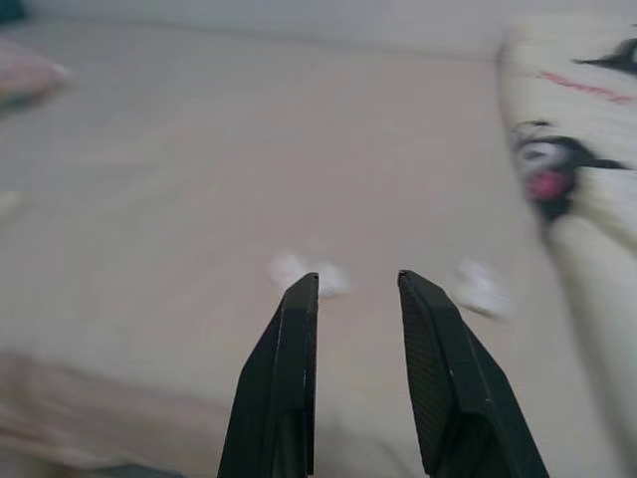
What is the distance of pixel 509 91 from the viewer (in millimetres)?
706

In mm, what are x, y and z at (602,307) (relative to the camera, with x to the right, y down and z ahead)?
(237, 59, 340)

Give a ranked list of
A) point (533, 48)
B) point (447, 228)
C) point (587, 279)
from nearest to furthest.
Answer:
1. point (587, 279)
2. point (447, 228)
3. point (533, 48)

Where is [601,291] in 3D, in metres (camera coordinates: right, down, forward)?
(0.242, 0.047, 0.348)

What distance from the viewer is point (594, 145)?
1.644 feet

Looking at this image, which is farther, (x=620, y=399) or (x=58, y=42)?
(x=58, y=42)

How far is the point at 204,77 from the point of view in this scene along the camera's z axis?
78.6 centimetres

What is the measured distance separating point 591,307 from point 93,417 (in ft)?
1.451

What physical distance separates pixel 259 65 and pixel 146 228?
1.635 feet

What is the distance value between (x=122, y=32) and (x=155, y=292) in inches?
32.00

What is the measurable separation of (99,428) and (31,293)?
145mm

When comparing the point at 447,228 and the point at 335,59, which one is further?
the point at 335,59

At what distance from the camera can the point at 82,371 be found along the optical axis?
340 mm

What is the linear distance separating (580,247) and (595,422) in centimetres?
16.6

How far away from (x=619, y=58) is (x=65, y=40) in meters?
1.121

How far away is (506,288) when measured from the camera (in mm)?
386

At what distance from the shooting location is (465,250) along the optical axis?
16.84 inches

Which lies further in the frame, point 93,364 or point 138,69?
point 138,69

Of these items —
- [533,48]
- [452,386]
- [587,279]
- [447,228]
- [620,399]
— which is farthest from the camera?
[533,48]

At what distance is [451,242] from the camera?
43.8cm

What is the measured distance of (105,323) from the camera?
0.365 meters

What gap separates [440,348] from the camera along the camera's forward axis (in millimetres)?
76

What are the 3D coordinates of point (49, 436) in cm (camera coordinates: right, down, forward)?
(-26.4, 19.5, 39.8)
